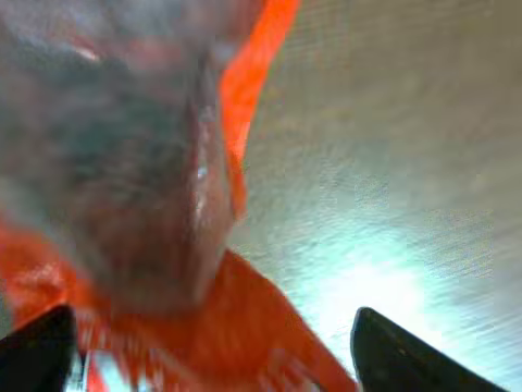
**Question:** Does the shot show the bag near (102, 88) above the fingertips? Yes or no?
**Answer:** Yes

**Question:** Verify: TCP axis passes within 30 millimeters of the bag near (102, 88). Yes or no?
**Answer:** No

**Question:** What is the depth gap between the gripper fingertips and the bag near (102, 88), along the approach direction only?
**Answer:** 4.4 centimeters

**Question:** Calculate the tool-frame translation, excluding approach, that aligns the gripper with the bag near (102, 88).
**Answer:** Left 3.5 centimeters; up 5.5 centimeters

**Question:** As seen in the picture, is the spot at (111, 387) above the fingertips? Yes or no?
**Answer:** No

